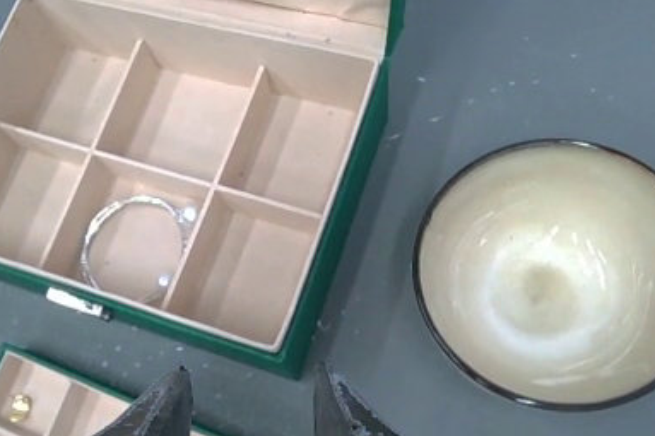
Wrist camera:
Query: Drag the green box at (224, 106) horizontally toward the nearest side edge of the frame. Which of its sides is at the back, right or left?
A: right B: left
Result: A
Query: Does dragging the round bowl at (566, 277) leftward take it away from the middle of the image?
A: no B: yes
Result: A
